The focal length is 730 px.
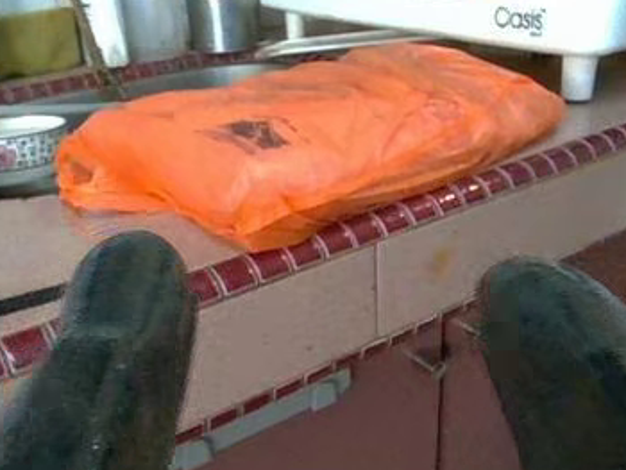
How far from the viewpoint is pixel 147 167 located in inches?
15.60

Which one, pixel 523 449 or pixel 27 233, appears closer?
pixel 523 449

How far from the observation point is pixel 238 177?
0.343m

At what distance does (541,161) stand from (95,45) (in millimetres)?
518

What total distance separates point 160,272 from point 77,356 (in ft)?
0.076

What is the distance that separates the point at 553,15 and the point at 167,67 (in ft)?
1.463

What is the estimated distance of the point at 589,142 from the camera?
0.479 meters

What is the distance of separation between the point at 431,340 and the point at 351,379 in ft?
0.249

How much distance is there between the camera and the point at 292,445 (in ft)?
1.593

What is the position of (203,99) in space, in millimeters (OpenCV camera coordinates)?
(-70, -85, 455)

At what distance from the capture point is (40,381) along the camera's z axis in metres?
0.068

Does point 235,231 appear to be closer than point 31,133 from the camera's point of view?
Yes

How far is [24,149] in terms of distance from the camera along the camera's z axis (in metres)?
0.623

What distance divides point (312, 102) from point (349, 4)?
0.337m

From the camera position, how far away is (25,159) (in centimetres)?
62.1

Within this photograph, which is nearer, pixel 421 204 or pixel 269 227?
pixel 269 227

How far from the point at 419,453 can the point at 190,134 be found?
337 mm

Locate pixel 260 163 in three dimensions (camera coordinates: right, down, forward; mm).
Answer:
(-26, -34, 351)

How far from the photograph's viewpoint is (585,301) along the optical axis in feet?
0.285

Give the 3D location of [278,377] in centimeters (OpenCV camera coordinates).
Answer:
(-1.9, 7.6, 38.0)

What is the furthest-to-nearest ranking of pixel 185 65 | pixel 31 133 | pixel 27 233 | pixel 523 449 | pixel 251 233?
pixel 185 65
pixel 31 133
pixel 27 233
pixel 251 233
pixel 523 449

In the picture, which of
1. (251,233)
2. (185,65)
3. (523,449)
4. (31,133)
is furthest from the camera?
(185,65)

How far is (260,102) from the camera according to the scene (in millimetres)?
424
